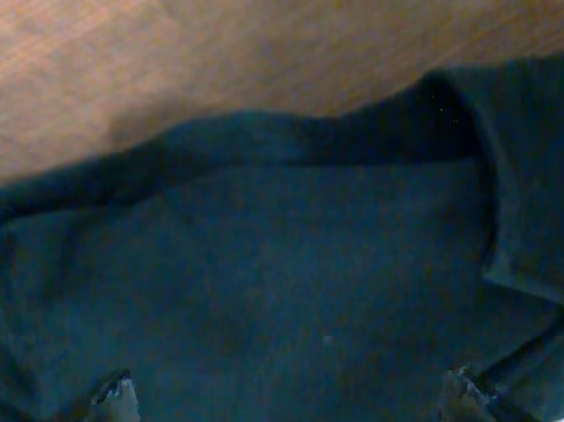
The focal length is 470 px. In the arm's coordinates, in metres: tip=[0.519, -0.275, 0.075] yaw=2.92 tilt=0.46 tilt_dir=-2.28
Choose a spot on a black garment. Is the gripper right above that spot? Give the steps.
Black garment: at (280, 260)
Spot straight below the gripper: (243, 314)
Offset right in the image ~ 0.013 m
Offset up in the image ~ 0.019 m
Image right, in the arm's axes = (cos(yaw), sin(yaw)) = (cos(2.92), sin(2.92)) = (-0.976, 0.220)
Image up, in the arm's axes = (-sin(yaw), cos(yaw)) = (-0.220, -0.976)
Move = offset right * image right + offset up * image up = 0.013 * (-0.976, 0.220) + 0.019 * (-0.220, -0.976) = (-0.017, -0.016) m
Target = tip + move = (0.519, -0.275) + (-0.017, -0.016) = (0.502, -0.291) m
Length of the move = sqrt((-0.017)**2 + (-0.016)**2) = 0.023 m
Lined up (within 0.02 m)? 0.023 >= 0.02, so no
